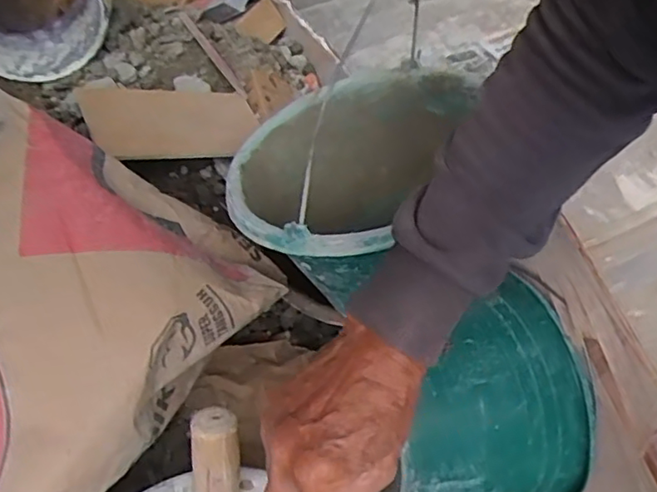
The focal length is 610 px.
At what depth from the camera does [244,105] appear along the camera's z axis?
85.3cm

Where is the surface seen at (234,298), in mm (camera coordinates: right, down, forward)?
(-81, 45, 525)

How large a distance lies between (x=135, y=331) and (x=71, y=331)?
0.150 ft

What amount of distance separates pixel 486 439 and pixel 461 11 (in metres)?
1.146

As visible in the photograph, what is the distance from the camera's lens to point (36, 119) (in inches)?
20.31

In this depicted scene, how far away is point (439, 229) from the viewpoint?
1.090ft

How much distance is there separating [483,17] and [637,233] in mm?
609

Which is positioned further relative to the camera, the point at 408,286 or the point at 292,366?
the point at 292,366

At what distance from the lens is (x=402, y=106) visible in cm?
65.8

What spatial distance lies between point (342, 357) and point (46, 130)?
336 millimetres

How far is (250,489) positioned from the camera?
0.485m

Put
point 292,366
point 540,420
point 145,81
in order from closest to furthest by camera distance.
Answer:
point 540,420 < point 292,366 < point 145,81

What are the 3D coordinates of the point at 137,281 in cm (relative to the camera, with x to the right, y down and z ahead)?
(-15.1, 2.8, 48.3)

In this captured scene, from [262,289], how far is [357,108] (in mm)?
236

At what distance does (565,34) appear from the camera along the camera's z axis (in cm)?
30.8

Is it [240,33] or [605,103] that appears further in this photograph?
[240,33]

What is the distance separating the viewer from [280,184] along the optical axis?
64.7 centimetres

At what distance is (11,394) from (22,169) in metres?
0.180

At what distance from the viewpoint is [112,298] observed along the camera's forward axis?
474 millimetres

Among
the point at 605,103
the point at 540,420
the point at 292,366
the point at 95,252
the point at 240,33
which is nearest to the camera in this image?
the point at 605,103

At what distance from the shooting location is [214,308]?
19.84 inches

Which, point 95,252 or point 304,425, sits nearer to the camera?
point 304,425

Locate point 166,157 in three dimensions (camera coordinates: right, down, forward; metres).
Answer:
(-0.197, -0.108, 0.743)
